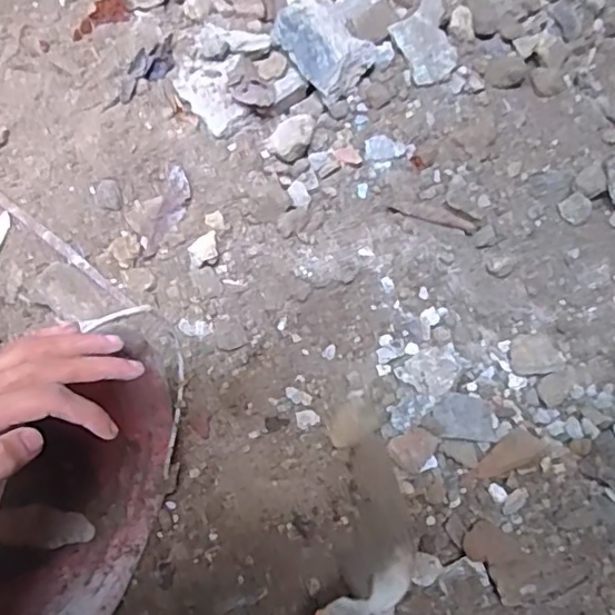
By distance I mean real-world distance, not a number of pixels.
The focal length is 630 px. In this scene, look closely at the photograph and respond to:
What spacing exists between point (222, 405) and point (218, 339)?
2.74 inches

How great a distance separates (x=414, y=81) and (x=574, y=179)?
0.667ft

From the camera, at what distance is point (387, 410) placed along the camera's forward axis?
0.586 metres

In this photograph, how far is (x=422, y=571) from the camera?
1.773 feet

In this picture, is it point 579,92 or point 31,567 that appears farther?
point 579,92

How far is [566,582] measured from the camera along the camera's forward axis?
537mm

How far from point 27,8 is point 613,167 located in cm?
68.7

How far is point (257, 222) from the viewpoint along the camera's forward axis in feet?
2.149

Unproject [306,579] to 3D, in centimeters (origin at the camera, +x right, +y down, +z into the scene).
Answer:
(-0.1, 23.6, 52.8)

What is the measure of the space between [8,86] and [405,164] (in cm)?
48.2

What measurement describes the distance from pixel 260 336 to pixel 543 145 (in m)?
0.382

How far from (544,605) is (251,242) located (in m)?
0.429

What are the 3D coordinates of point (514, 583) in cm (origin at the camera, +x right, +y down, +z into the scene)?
(17.3, 23.2, 52.4)

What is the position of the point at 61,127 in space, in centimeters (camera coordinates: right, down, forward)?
(-27.7, -20.2, 70.2)

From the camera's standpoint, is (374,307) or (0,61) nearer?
(374,307)

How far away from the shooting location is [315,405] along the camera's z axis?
2.056 ft

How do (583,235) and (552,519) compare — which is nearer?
(552,519)

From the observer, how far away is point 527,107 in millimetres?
743

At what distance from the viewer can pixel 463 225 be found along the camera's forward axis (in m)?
0.683

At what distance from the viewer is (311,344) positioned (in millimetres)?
647

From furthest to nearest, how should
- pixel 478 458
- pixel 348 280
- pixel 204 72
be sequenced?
pixel 204 72 → pixel 348 280 → pixel 478 458

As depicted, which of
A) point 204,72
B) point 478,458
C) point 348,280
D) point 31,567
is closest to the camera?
point 31,567

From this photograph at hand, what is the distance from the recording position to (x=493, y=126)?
72.9cm
